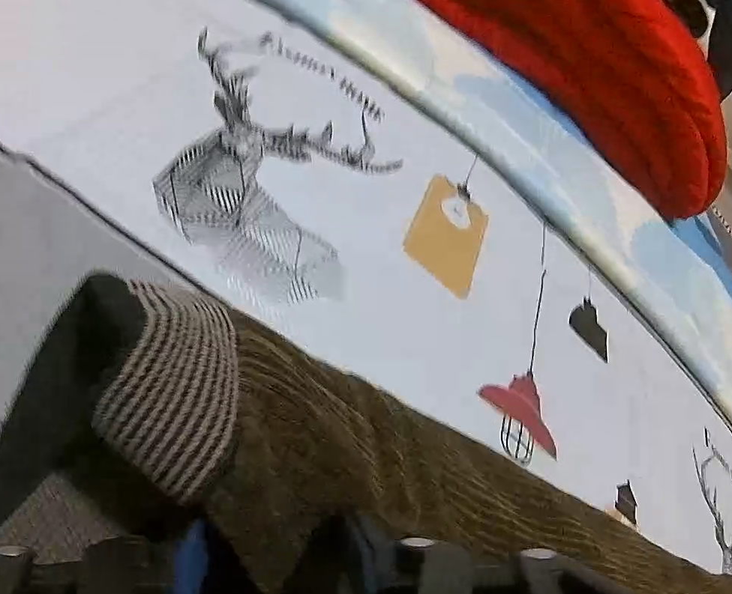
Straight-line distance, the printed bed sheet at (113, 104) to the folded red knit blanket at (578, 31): 601mm.
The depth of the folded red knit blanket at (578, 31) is 645mm.
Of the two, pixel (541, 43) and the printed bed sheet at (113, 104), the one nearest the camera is the printed bed sheet at (113, 104).
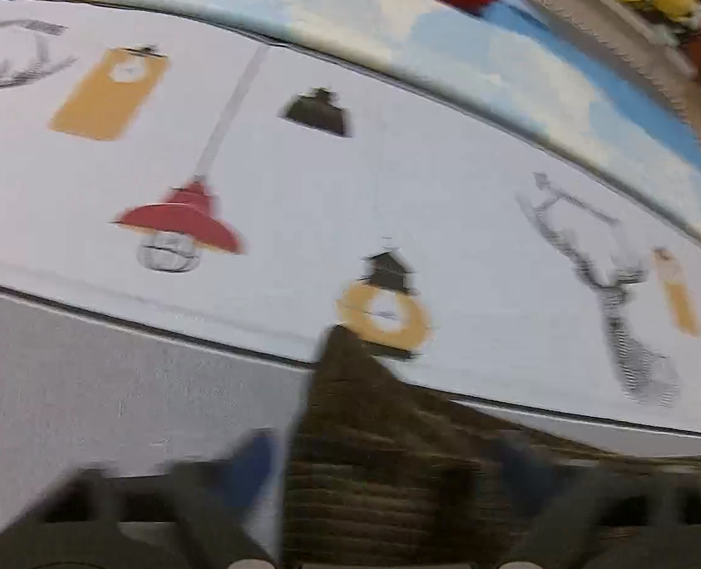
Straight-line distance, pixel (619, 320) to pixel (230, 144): 359mm.
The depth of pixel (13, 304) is 194mm.
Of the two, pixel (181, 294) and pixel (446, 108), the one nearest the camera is pixel (181, 294).
